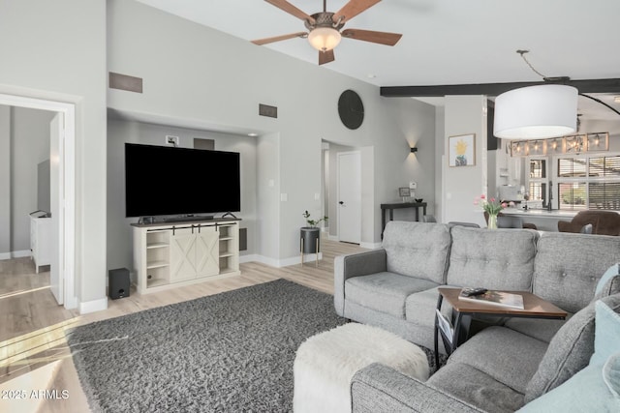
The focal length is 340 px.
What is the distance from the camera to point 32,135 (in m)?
6.09

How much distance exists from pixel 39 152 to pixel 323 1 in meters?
5.79

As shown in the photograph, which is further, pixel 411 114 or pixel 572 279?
pixel 411 114

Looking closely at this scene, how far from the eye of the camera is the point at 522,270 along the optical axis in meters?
2.43

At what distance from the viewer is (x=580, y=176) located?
8.30 meters

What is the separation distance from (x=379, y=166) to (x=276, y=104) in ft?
9.13

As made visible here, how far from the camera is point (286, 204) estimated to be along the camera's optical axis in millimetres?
5418

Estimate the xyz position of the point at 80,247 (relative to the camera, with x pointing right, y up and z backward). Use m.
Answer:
(-2.31, -0.41, -3.44)

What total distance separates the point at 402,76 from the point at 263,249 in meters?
3.79

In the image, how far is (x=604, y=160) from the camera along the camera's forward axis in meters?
8.04

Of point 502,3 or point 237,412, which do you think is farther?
point 502,3

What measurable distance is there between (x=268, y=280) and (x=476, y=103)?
4.69m

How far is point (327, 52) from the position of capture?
3.44 meters

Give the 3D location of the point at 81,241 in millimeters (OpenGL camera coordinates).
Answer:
(-2275, -348, -3400)

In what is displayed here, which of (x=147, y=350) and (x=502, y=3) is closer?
(x=147, y=350)

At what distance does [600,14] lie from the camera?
3299 mm

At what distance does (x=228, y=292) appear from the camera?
3994 mm

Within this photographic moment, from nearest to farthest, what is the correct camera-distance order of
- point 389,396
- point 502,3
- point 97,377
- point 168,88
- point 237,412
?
point 389,396
point 237,412
point 97,377
point 502,3
point 168,88

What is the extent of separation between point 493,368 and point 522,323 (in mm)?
671

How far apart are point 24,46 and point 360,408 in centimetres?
384

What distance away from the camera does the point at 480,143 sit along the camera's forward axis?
5.94 meters

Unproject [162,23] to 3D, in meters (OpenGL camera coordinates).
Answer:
(-1.74, 2.16, -4.02)

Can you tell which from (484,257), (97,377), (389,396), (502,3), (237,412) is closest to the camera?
(389,396)
